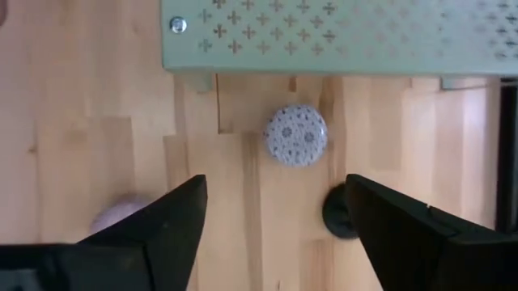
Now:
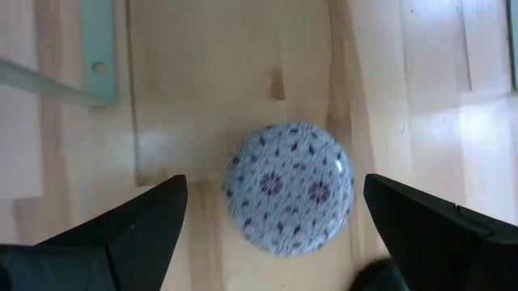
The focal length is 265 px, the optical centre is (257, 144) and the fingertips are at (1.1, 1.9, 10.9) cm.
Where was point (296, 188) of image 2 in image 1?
[298, 135]
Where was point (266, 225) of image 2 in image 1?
[284, 151]
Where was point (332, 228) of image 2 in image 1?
[314, 154]
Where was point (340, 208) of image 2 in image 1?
[318, 146]
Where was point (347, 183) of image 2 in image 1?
[324, 135]
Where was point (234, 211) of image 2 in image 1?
[269, 143]
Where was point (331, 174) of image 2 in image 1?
[315, 129]
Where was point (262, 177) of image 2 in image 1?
[283, 129]
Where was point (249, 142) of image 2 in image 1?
[277, 112]
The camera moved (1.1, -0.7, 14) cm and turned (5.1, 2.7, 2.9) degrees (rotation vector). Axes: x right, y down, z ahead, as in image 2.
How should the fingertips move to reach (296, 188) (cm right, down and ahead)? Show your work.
Same point in image 1: (298, 135)
Lens distortion: small
With the camera's turn undone = (298, 135) rotated by (-5.1, -2.7, -2.9) degrees = (285, 157)
Disparity in y = 157 − 188 = -31 px
Pixels from centre = 157 − 144 = 13 px
Depth = (focal length × move down − pixels from centre × move ahead) / disparity = (265 × (-0.7) − 13 × 14) / (-31) = (-185.5 − 182) / (-31) = -367.5 / (-31) = 11.9 cm
Right of the camera = (x − centre x) × depth / focal length = (296 − 257) × 11.9 / 265 = 1.8 cm
Down from the camera = (y − centre y) × depth / focal length = (188 − 144) × 11.9 / 265 = 2.0 cm
From the fingertips = (right, down, depth) − fingertips = (1.8, 2.0, 11.9) − (1.1, 1.9, 10.9) = (0.7, 0.1, 1.0) cm
Between the fingers? maybe
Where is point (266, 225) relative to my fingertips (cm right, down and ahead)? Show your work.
Same point in image 1: (284, 151)
Lens distortion: small
With the camera's turn undone = (284, 151) rotated by (-5.1, -2.7, -2.9) degrees = (272, 174)
Disparity in y = 174 − 225 = -51 px
Pixels from centre = 174 − 144 = 30 px
Depth = (focal length × move down − pixels from centre × move ahead) / disparity = (265 × (-0.7) − 30 × 14) / (-51) = (-185.5 − 420) / (-51) = -605.5 / (-51) = 11.9 cm
Right of the camera = (x − centre x) × depth / focal length = (266 − 257) × 11.9 / 265 = 0.4 cm
Down from the camera = (y − centre y) × depth / focal length = (225 − 144) × 11.9 / 265 = 3.6 cm
From the fingertips = (right, down, depth) − fingertips = (0.4, 3.6, 11.9) − (1.1, 1.9, 10.9) = (-0.7, 1.7, 1.0) cm
Between the fingers? no
